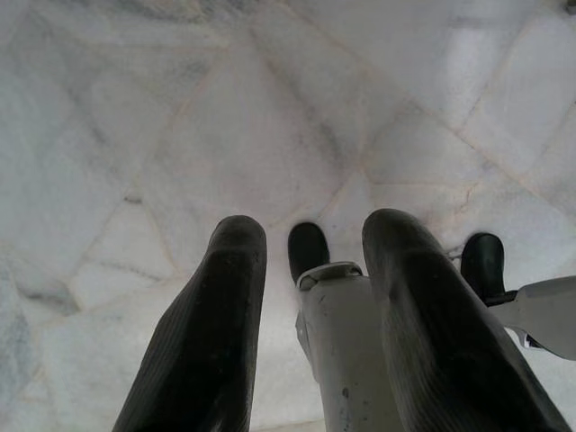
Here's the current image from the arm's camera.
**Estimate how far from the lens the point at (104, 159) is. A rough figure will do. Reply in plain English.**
From the viewpoint of this photo, the point at (104, 159) is 66 centimeters away.

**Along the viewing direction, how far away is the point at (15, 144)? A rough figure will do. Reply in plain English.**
The z-distance from the camera to the point at (15, 144) is 67 centimeters.

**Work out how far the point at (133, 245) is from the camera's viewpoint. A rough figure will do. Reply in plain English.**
The camera sees the point at (133, 245) at a depth of 67 centimeters.

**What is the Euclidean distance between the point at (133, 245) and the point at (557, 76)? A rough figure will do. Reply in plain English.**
Between the point at (133, 245) and the point at (557, 76), the distance is 82 centimeters.

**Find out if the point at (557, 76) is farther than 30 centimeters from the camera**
yes

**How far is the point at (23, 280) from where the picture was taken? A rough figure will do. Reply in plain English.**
Measured from the camera, the point at (23, 280) is 68 centimeters away.

